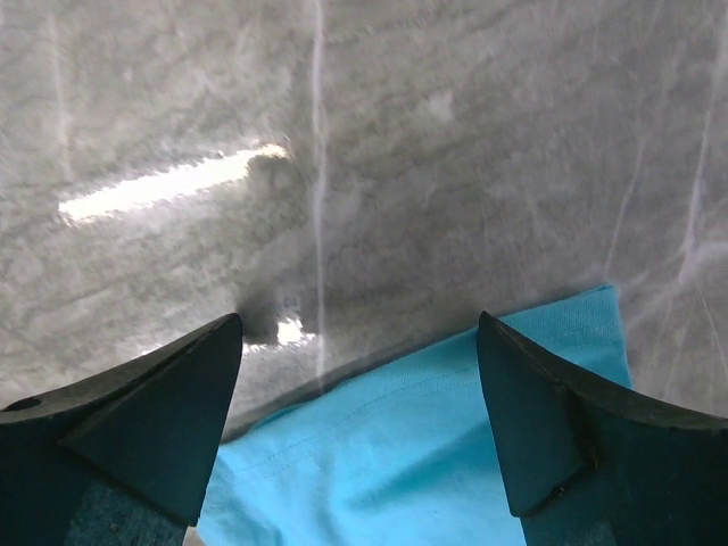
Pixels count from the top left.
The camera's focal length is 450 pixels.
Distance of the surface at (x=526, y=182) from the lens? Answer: 13.5 cm
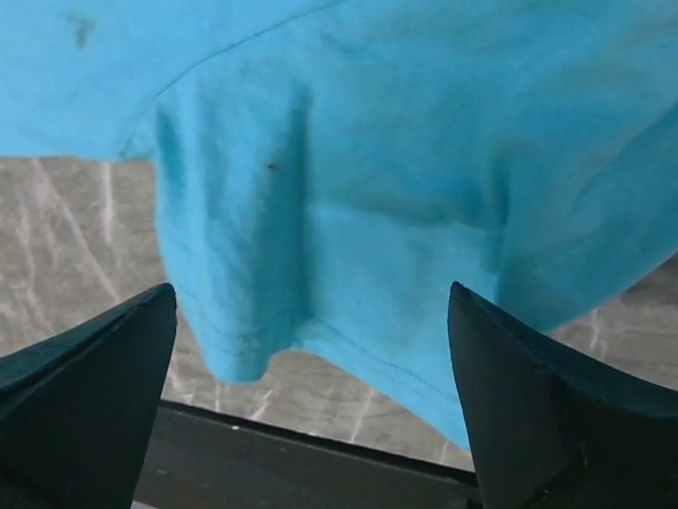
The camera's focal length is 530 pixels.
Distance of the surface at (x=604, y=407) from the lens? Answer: 6.7 cm
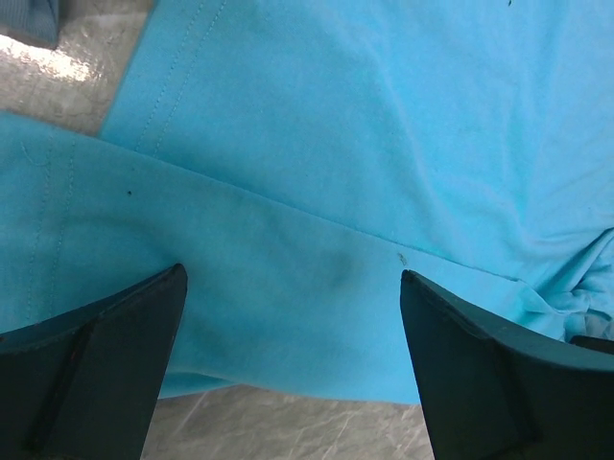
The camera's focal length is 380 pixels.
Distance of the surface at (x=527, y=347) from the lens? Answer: 7.4 cm
